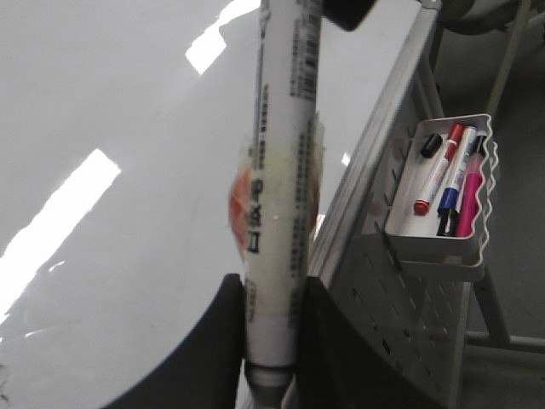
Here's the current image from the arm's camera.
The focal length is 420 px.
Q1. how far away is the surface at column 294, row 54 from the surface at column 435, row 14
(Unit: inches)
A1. roughly 15.9 in

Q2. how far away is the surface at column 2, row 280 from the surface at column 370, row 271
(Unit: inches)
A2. roughly 12.5 in

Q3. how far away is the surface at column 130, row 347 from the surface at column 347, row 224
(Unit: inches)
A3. roughly 5.7 in

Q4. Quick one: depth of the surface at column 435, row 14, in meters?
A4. roughly 0.445 m

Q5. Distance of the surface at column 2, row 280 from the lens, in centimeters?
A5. roughly 20.4 cm

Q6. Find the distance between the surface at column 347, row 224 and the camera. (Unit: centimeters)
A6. roughly 26.9 cm

